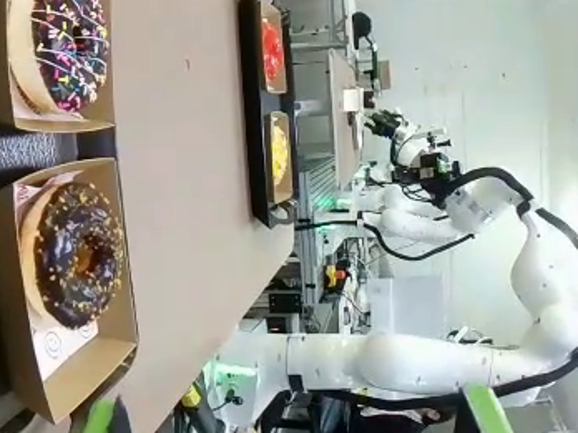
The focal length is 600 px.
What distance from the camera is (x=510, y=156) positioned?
15.545ft

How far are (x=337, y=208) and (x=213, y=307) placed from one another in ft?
7.95

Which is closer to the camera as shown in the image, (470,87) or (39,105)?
(39,105)

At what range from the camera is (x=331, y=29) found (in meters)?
4.41

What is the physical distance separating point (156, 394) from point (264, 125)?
0.49m

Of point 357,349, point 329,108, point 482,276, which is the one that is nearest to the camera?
point 357,349

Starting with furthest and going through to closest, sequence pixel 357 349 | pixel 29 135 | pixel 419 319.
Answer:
1. pixel 419 319
2. pixel 357 349
3. pixel 29 135

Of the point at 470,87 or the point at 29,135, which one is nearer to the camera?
the point at 29,135

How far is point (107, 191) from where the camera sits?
425 millimetres

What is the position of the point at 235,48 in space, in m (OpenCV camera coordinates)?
(-0.080, -0.246, 0.857)

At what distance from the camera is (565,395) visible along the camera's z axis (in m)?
4.69

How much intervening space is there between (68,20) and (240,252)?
1.798 feet

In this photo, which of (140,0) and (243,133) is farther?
(243,133)

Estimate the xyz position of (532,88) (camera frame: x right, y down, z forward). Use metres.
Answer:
(1.987, -1.046, 4.574)

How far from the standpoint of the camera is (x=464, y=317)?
447.1 cm

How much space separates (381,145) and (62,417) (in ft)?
11.40

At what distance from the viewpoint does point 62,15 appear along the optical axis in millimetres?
327

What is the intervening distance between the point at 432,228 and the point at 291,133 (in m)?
1.87

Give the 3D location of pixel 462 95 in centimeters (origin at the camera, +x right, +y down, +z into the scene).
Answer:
(140.8, -98.5, 468.6)

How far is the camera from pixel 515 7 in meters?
4.42

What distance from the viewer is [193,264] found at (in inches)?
26.25

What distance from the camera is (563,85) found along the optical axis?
4.29m

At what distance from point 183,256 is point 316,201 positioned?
2335 mm
